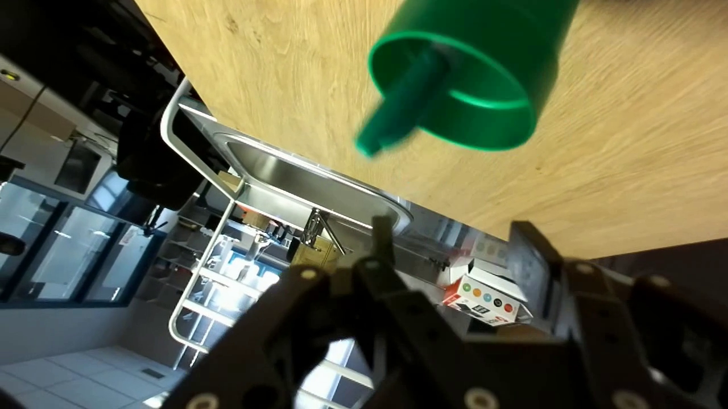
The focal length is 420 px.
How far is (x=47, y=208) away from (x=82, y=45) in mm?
2812

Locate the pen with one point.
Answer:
(406, 105)

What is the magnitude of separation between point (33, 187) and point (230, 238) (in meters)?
2.210

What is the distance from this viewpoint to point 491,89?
18.7 centimetres

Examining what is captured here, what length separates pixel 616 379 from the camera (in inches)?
2.90

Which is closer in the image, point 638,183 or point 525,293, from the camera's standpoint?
point 525,293

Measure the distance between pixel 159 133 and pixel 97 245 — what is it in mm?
3493

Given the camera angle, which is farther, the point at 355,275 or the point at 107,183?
the point at 107,183

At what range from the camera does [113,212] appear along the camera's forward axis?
5060 mm

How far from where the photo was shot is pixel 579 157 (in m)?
0.376

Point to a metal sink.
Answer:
(307, 176)

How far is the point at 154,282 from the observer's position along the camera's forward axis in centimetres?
616.0

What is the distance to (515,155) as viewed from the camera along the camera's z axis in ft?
1.379

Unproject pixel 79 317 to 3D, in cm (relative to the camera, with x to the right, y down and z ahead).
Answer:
(-364.7, 142.6, 529.2)

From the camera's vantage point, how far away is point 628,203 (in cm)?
41.8

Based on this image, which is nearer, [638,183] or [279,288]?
[279,288]

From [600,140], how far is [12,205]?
5379 millimetres

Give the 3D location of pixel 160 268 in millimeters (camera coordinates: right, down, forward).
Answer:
(-3072, 932, 6175)

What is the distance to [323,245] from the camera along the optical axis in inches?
50.09
